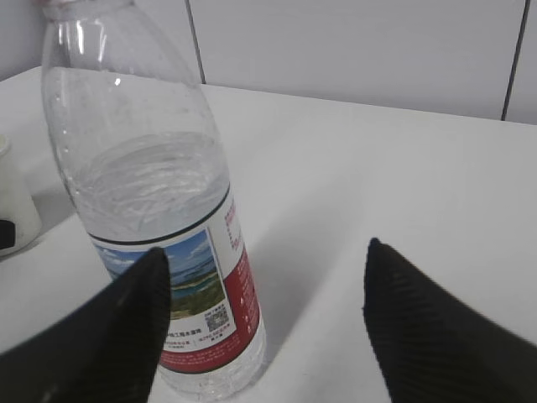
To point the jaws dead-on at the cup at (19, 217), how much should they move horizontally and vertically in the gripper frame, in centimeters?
left: 21.1 cm, down: 10.1 cm
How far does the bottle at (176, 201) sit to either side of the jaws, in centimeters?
left: 3.4 cm
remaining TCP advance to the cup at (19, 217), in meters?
0.224 m
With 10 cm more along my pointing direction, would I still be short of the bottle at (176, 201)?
no
